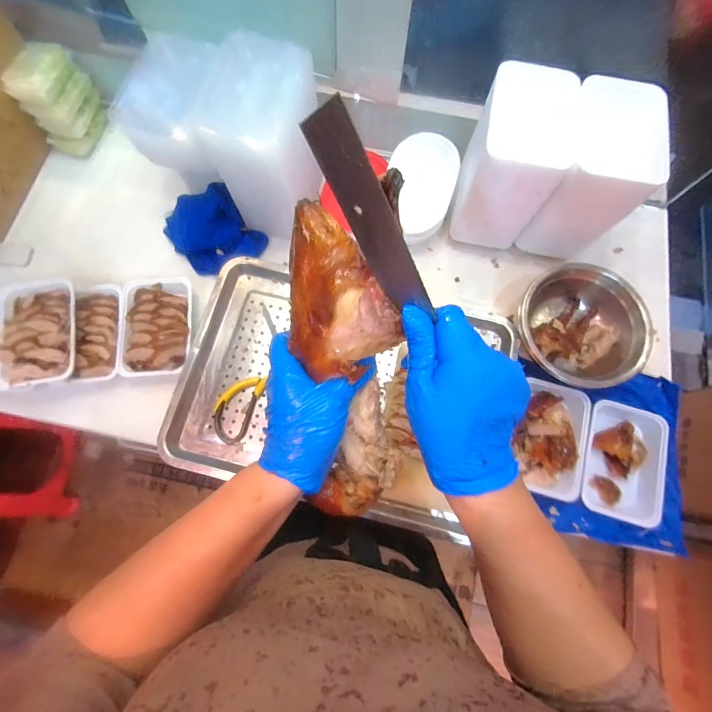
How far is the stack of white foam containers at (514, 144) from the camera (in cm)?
57.3
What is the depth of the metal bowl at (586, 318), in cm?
57.7
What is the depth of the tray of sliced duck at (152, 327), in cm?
60.8
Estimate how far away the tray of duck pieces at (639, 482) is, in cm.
55.3
